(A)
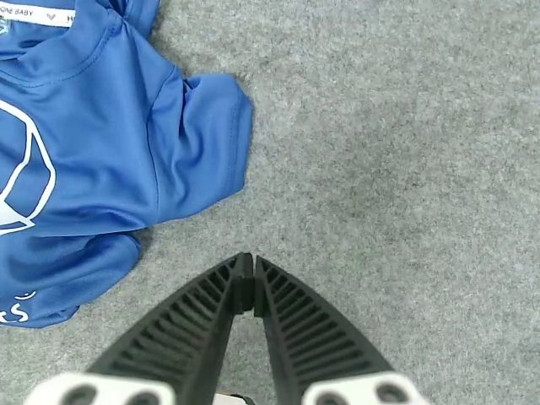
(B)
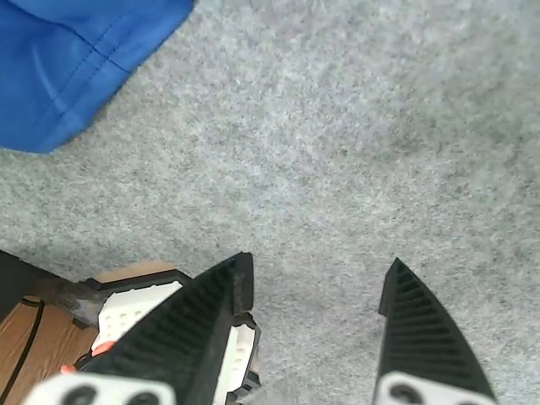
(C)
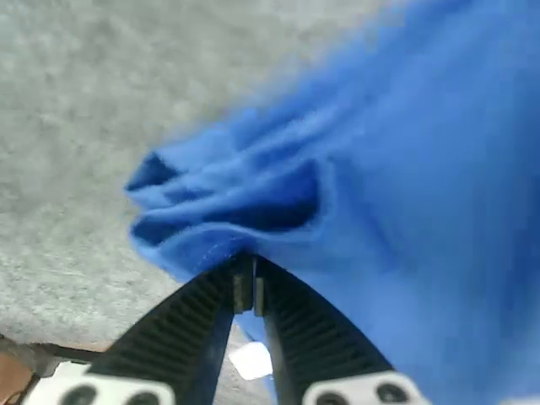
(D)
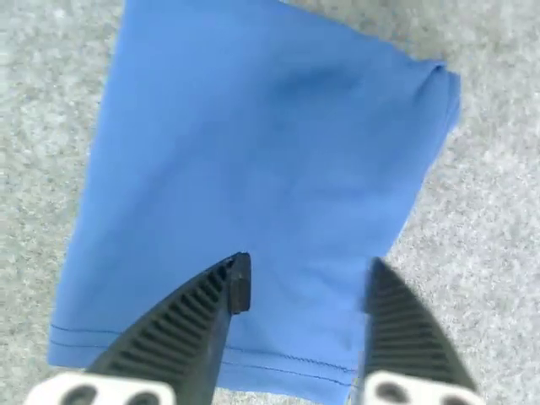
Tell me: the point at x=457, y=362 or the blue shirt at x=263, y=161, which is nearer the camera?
point at x=457, y=362
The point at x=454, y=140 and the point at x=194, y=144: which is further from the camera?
point at x=454, y=140
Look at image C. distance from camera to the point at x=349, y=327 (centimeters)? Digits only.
9.5
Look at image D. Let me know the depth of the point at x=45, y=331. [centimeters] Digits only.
19.1
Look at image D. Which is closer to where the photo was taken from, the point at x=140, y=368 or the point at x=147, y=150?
point at x=140, y=368
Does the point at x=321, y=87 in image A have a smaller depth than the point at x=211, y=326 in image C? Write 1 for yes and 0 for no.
0
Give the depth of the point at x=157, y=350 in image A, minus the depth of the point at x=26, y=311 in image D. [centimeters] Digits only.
-9.9
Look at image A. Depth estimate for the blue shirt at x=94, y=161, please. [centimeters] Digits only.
24.7
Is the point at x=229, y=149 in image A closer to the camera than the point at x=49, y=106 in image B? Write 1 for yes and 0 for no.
0
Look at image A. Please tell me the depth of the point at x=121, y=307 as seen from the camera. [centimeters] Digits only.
26.4
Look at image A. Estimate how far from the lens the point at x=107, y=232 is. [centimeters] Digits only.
24.4
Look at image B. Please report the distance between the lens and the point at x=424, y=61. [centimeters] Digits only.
16.0
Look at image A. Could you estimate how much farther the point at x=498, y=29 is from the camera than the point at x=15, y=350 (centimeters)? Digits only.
4.3
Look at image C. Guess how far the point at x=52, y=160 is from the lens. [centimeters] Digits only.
15.0
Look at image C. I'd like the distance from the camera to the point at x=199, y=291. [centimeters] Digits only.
10.9
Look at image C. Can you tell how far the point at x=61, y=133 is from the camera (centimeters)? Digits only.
14.1
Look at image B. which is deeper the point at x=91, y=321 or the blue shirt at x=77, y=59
point at x=91, y=321
